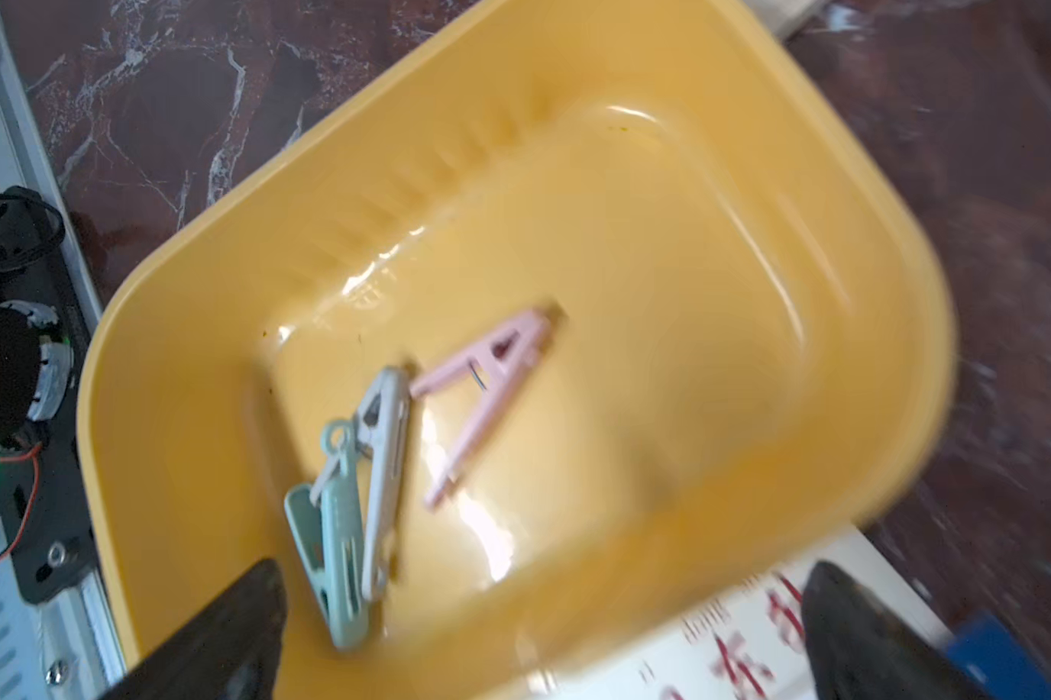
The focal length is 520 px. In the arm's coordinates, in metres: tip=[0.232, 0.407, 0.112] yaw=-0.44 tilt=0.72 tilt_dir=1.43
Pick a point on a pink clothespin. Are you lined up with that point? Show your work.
Pink clothespin: pixel (503, 353)
Going straight down, the gripper lands at: (610, 498)
Error right in the image ≈ -0.040 m
Error up in the image ≈ 0.048 m
Image right, in the arm's axes = (cos(yaw), sin(yaw)) = (cos(-0.44), sin(-0.44)) = (0.905, -0.426)
Image up, in the arm's axes = (-sin(yaw), cos(yaw)) = (0.426, 0.905)
Move = error right * image right + error up * image up = -0.040 * (0.905, -0.426) + 0.048 * (0.426, 0.905) = (-0.016, 0.060) m
Target = tip + move = (0.232, 0.407) + (-0.016, 0.060) = (0.216, 0.467) m
Distance to move = sqrt((-0.016)^2 + 0.060^2) = 0.062 m
Lined up (within 0.02 m)? 0.062 >= 0.02, so no
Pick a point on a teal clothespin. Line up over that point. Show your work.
Teal clothespin: pixel (325, 516)
Going straight down, the gripper lands at: (610, 498)
Error right in the image ≈ -0.106 m
Error up in the image ≈ -0.009 m
Image right, in the arm's axes = (cos(yaw), sin(yaw)) = (cos(-0.44), sin(-0.44)) = (0.905, -0.426)
Image up, in the arm's axes = (-sin(yaw), cos(yaw)) = (0.426, 0.905)
Move = error right * image right + error up * image up = -0.106 * (0.905, -0.426) + (-0.009) * (0.426, 0.905) = (-0.100, 0.037) m
Target = tip + move = (0.232, 0.407) + (-0.100, 0.037) = (0.132, 0.444) m
Distance to move = sqrt((-0.100)^2 + 0.037^2) = 0.107 m
Lined up before the move (within 0.02 m)? 0.107 >= 0.02, so no
